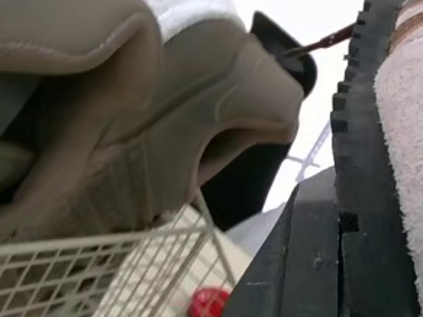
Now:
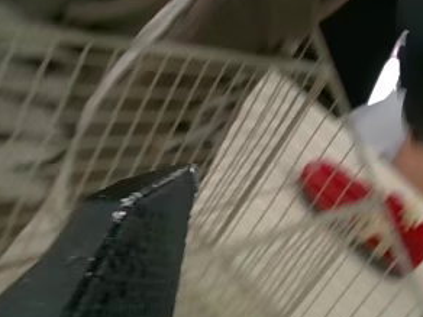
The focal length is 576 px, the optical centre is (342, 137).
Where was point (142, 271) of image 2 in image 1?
on the gripper
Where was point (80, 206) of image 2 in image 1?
on the gripper
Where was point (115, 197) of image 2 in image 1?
on the gripper
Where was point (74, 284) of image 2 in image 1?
on the gripper
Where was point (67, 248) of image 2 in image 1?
on the gripper
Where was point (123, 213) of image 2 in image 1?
on the gripper
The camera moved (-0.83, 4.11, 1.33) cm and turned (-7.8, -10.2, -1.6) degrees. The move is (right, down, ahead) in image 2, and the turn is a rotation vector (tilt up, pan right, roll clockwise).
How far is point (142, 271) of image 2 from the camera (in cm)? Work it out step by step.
Same point in image 1: it moves with the camera, so can't triangulate
Estimated depth ≈ 7.5 cm
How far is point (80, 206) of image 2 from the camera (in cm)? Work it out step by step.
Same point in image 1: it moves with the camera, so can't triangulate
Estimated depth ≈ 7.4 cm
